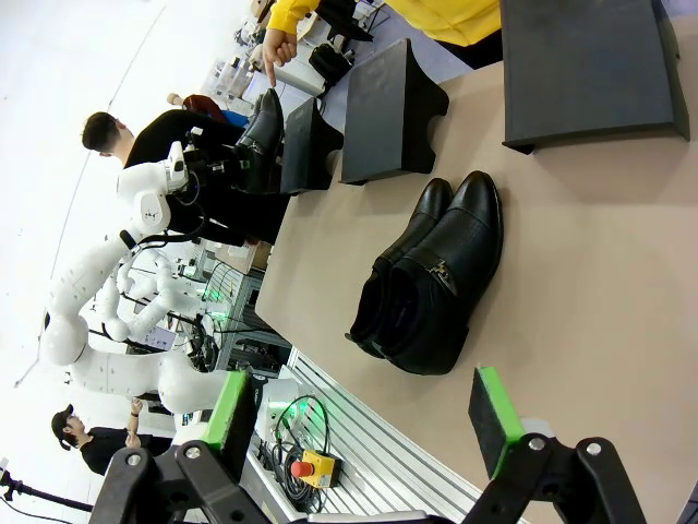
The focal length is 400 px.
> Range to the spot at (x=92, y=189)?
145.8 in, roughly.
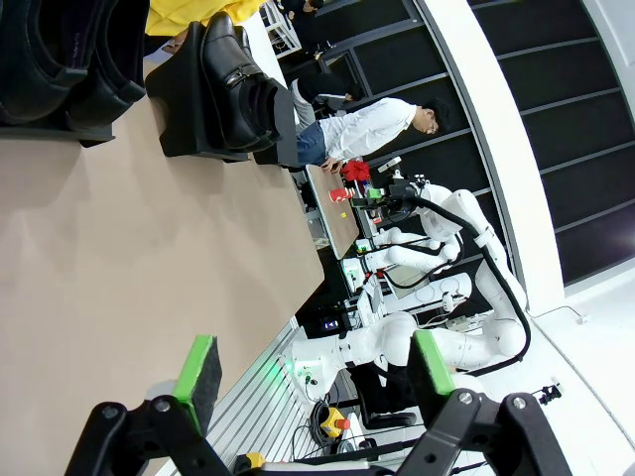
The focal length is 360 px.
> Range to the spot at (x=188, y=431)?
3.5 in, roughly.
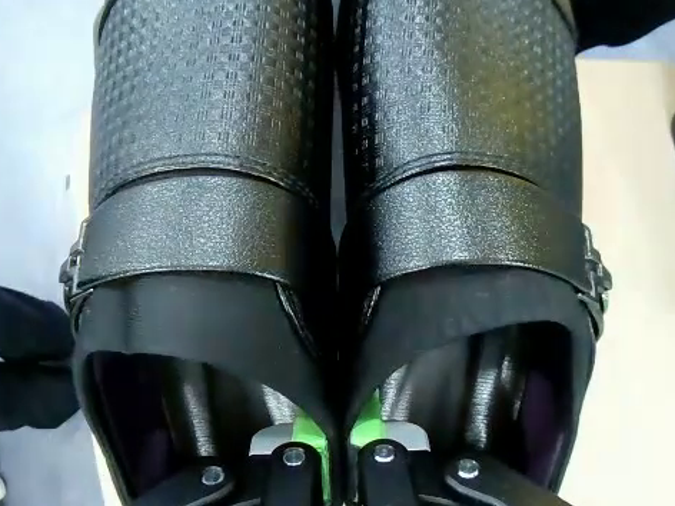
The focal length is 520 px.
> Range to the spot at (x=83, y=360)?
4.0 in, roughly.
